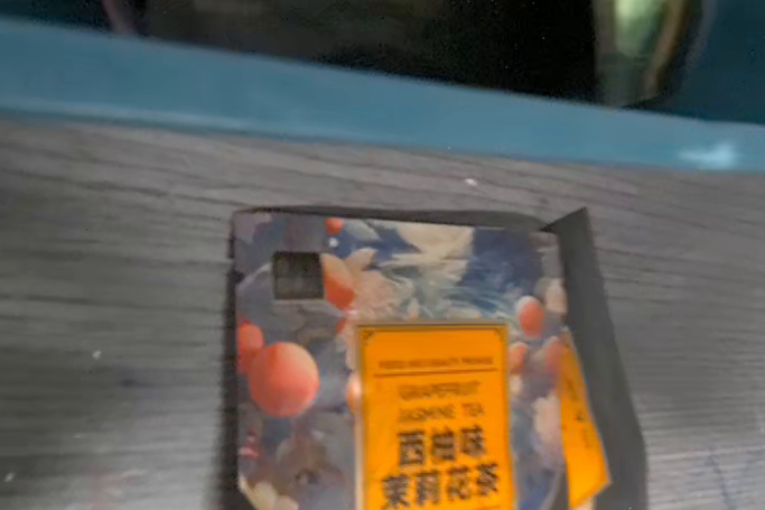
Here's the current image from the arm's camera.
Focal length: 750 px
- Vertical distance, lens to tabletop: 119 mm
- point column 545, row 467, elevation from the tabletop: 20 mm
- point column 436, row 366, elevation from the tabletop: 17 mm
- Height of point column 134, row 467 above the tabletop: 0 mm
